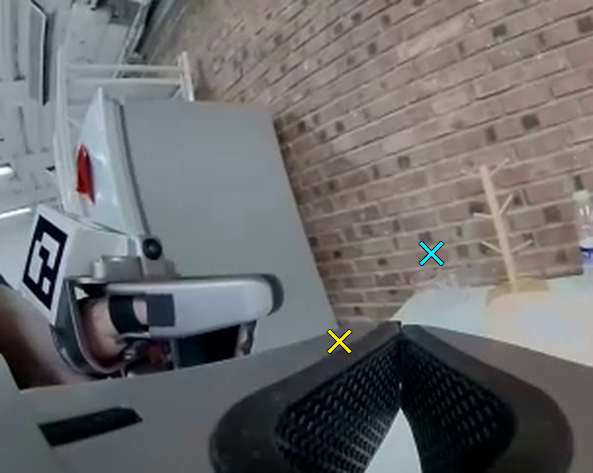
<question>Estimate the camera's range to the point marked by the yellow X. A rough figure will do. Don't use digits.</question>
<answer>ten centimetres</answer>
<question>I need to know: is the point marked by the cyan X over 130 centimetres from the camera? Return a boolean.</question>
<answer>false</answer>
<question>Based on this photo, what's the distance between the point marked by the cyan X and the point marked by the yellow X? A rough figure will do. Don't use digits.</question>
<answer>eighty centimetres</answer>
